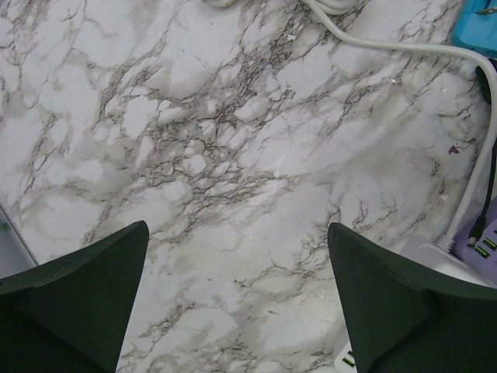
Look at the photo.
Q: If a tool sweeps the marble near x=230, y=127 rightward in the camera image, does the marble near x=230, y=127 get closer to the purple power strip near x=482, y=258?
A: Yes.
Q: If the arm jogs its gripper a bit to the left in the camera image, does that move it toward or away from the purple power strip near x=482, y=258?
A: Away from.
